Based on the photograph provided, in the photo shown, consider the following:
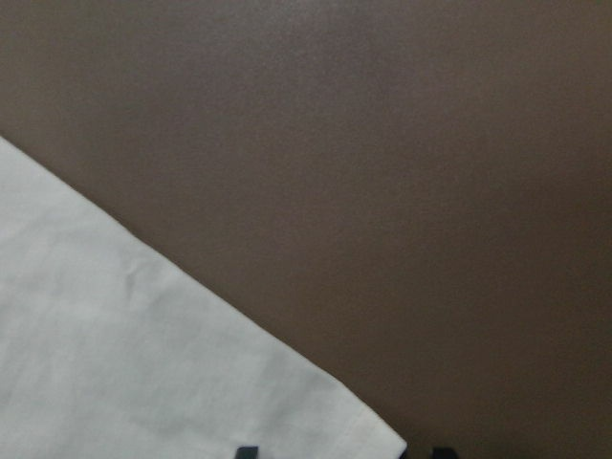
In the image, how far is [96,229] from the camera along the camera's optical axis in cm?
16.9

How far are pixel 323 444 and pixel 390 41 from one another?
149 mm

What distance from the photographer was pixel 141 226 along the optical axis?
0.169 meters

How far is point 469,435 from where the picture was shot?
158 millimetres

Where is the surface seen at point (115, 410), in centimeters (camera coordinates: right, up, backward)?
(-7.3, -7.0, -16.8)

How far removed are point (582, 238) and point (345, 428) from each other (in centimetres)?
10.9

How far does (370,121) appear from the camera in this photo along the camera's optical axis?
6.45 inches

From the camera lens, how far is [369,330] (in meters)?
0.162

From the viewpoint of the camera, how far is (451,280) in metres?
0.160

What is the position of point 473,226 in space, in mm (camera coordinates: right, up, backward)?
(60, 1, -160)

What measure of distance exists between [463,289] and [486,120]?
0.062 meters

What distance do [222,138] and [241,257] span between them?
0.046m

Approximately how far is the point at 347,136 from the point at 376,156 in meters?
0.013

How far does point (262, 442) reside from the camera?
0.534ft

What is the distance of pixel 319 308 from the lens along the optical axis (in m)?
0.164

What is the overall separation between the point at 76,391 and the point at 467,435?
0.147 m

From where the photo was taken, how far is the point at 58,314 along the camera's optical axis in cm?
17.0

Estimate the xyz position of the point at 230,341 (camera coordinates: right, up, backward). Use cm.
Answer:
(-2.8, -4.2, -16.5)
